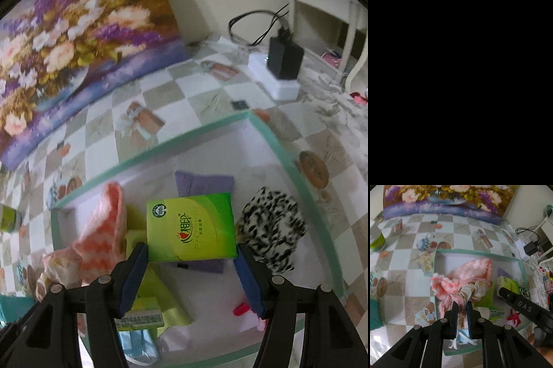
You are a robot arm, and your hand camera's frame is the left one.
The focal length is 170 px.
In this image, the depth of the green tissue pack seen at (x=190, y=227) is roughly 4.8 inches.
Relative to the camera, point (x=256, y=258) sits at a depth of 4.4 inches.
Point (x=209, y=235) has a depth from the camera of 4.6 inches.
